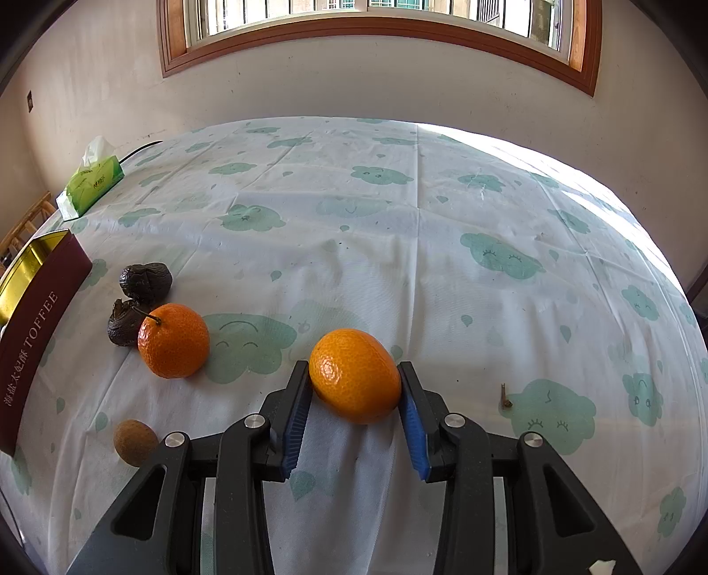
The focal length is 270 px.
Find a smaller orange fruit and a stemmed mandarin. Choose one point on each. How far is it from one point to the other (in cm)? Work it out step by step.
Smaller orange fruit: at (354, 376), depth ≈ 9.5 cm
Stemmed mandarin: at (174, 341), depth ≈ 10.6 cm
Difference in the image plane ≈ 8.4 cm
Depth difference = 10.6 - 9.5 = 1.1 cm
Total distance = √(difference in the image plane² + depth difference²) = √(8.4² + 1.1²) = 8.5 cm
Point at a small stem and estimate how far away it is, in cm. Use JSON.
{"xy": [504, 399], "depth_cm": 11.6}
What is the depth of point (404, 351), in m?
0.135
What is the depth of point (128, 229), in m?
0.218
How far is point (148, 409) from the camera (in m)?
0.108
